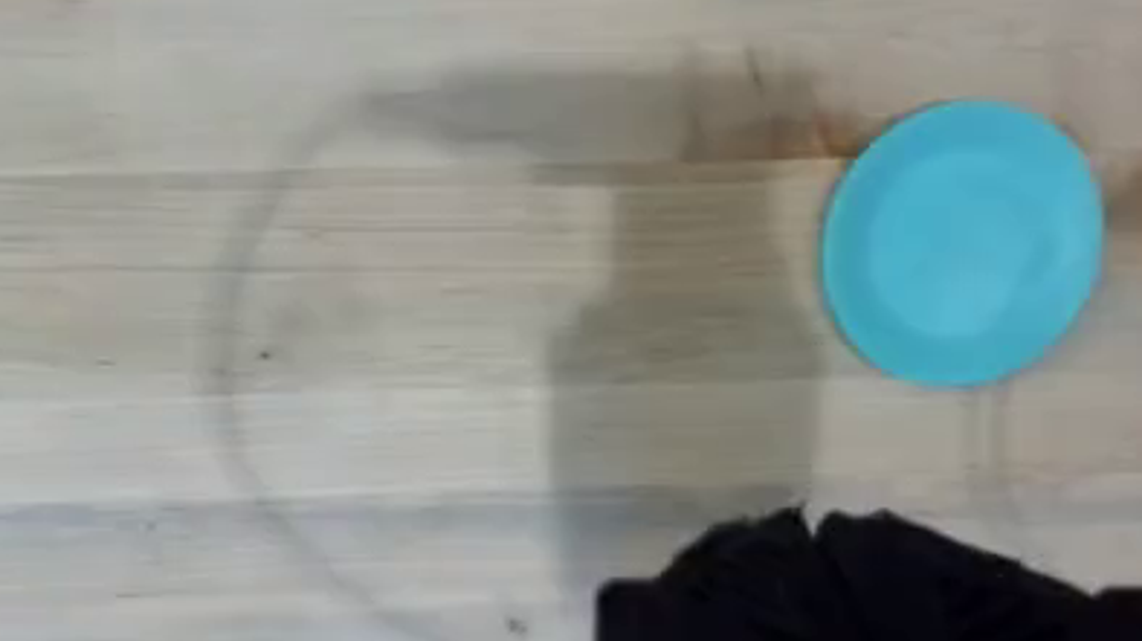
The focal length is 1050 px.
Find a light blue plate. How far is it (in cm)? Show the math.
Pixel: (963, 218)
Endpoints: (963, 102), (963, 384)
Size in the image = 384 - 102 = 282 px
True size ≈ 11.4 cm
Depth = focal length × true size / size in the image = 1050 × 11.4 / 282 = 42.4 cm
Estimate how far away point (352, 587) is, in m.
0.473
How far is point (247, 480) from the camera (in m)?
0.461
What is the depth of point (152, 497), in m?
0.462
